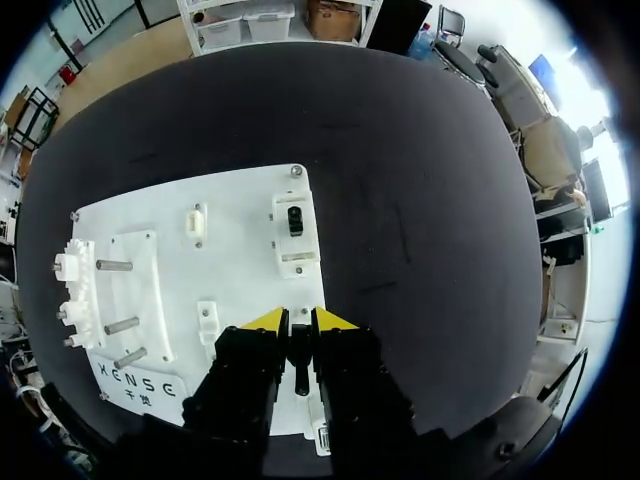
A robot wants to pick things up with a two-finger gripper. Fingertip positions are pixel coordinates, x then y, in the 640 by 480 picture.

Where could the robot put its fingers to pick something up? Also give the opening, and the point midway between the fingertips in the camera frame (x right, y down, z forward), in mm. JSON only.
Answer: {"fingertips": [[180, 224], [216, 222]], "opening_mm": 34, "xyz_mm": [-89, -8, 155]}

